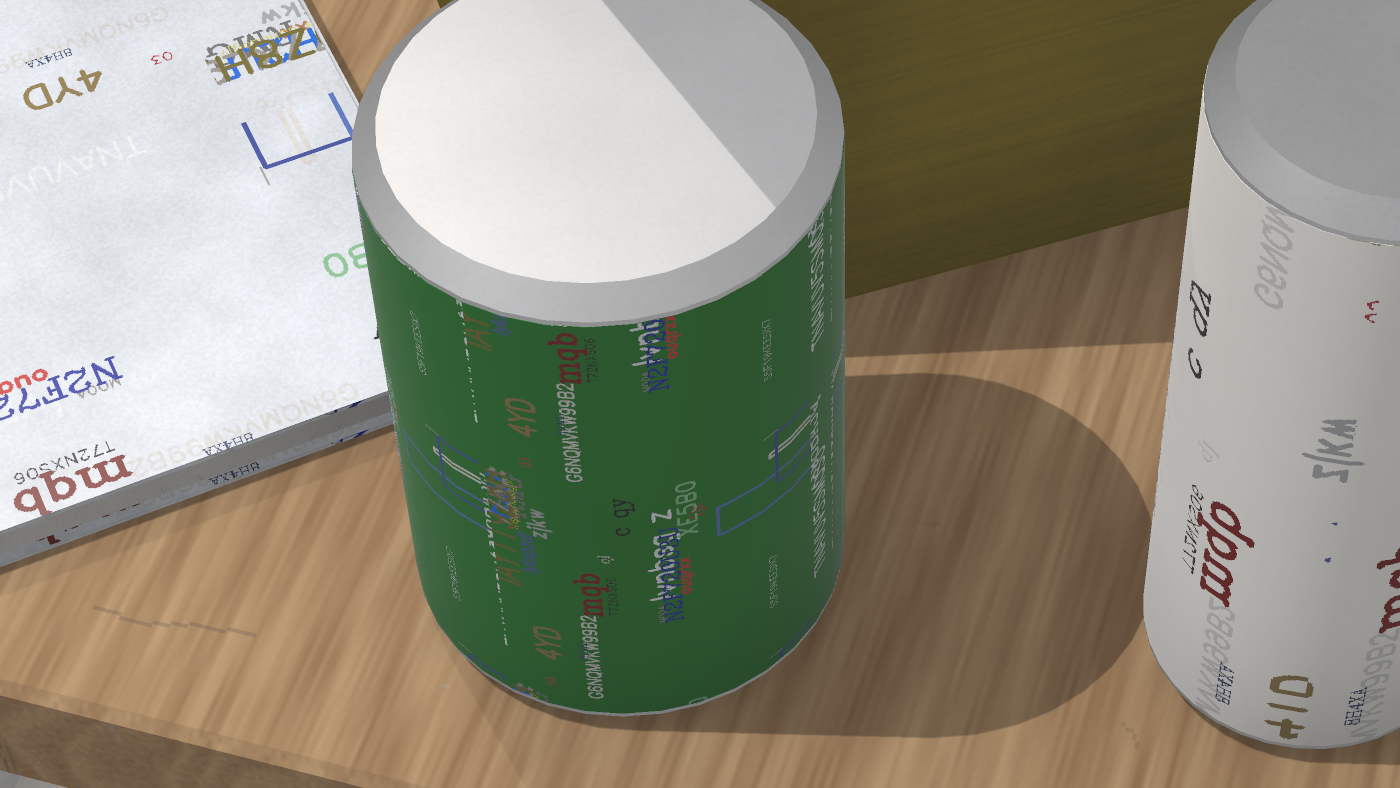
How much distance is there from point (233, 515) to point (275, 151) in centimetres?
7.9

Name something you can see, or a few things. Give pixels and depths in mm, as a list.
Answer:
- can (612, 337): 495 mm

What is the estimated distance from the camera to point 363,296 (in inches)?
24.57

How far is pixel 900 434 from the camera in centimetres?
61.2

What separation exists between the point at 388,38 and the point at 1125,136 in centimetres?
15.1

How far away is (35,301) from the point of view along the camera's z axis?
2.054 ft

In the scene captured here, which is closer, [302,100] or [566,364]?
[566,364]

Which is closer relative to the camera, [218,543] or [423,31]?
[423,31]

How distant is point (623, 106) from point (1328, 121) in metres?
0.106

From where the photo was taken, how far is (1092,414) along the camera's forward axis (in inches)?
24.16

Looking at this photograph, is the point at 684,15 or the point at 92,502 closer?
the point at 684,15

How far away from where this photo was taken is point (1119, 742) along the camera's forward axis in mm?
570

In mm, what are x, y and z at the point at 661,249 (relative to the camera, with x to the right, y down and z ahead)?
(-6, -21, 495)

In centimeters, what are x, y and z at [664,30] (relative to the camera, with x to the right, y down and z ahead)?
(-0.5, -5.5, 52.3)

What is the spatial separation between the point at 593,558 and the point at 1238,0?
161 mm

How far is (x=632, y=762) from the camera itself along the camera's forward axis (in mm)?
571

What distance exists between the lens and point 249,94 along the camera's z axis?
657mm

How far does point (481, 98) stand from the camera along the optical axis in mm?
515
